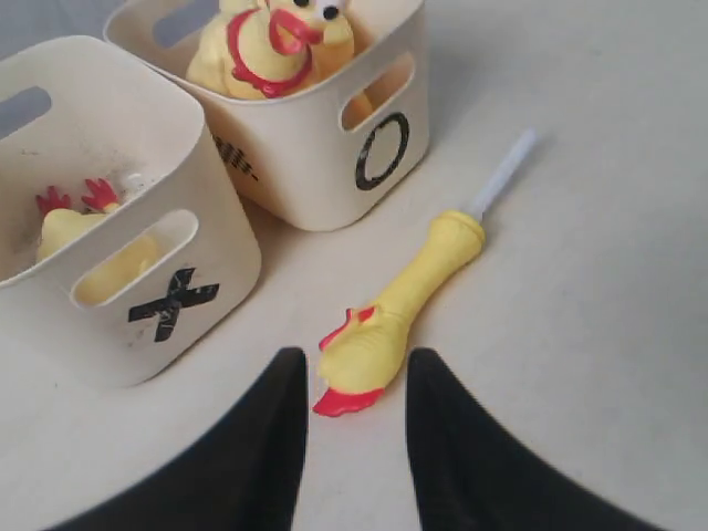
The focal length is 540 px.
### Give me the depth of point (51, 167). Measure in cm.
49.3 cm.

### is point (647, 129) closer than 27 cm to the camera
No.

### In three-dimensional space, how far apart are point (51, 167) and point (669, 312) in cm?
50.5 cm.

